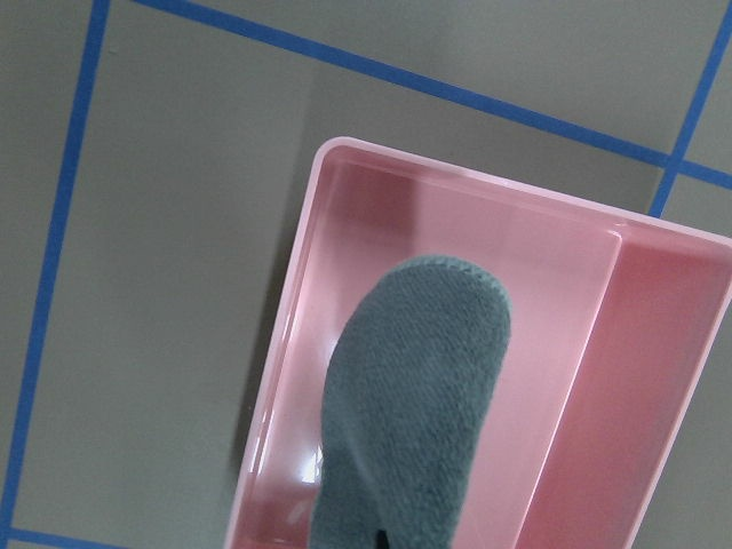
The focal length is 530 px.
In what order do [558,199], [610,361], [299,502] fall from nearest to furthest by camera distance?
[558,199] → [610,361] → [299,502]

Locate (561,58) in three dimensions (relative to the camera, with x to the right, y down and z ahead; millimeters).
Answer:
(132, -146, 362)

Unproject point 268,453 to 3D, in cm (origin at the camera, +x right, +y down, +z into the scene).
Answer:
(-7.5, 13.7, 40.1)

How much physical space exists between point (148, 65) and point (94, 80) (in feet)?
0.116

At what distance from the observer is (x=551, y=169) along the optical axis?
378 millimetres

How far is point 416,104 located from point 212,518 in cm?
34.7

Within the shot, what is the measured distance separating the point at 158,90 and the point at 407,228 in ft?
0.616

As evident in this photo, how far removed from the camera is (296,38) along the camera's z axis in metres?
0.343

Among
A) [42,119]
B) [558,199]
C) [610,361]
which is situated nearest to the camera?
[558,199]

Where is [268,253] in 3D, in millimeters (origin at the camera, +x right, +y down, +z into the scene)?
(-70, -14, 371)

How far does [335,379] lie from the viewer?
0.227 meters

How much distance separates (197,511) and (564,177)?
1.227 feet

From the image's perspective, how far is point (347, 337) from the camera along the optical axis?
0.751 ft

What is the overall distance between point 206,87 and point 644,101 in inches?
11.90

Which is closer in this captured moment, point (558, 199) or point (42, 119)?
point (558, 199)

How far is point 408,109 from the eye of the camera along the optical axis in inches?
14.14

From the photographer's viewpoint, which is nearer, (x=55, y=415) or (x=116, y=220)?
(x=116, y=220)

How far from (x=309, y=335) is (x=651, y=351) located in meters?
0.231

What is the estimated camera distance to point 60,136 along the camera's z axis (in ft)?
1.123

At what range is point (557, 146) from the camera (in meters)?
0.375

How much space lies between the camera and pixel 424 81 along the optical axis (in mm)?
356

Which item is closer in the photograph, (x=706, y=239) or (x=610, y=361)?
(x=706, y=239)

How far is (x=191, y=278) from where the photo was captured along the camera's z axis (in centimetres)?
37.0
